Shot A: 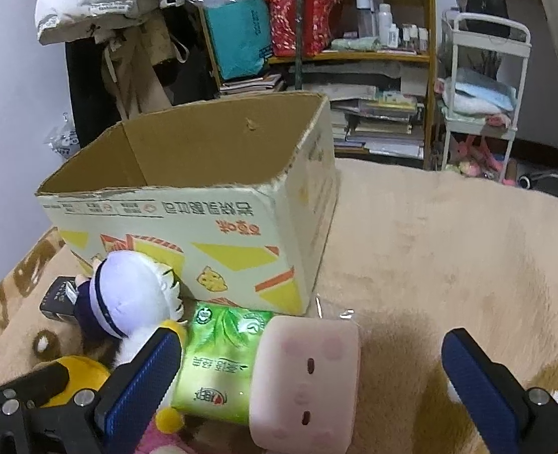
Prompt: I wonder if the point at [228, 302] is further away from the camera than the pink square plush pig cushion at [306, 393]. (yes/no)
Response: Yes.

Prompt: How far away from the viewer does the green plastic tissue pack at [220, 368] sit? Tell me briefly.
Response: The depth is 166 mm.

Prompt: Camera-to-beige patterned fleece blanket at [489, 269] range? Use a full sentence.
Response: The camera is 212 mm from the beige patterned fleece blanket at [489, 269].

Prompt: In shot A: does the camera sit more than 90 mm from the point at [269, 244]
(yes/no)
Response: Yes.

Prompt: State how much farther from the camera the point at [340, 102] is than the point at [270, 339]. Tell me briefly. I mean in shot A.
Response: 753 mm more distance.

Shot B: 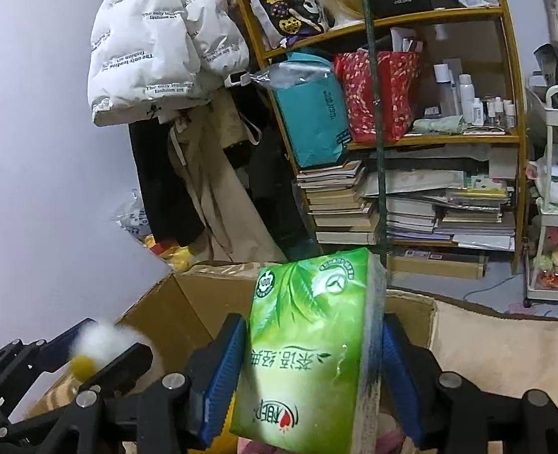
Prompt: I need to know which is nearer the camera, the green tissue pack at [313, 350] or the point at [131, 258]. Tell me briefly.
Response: The closer one is the green tissue pack at [313, 350].

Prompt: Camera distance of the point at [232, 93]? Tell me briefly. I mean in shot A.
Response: The point at [232, 93] sits about 940 mm away.

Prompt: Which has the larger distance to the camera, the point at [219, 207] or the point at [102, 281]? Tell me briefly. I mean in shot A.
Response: The point at [102, 281] is further.

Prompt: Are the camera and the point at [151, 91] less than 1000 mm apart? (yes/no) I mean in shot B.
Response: Yes.

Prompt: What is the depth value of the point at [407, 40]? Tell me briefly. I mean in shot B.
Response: Around 622 mm.

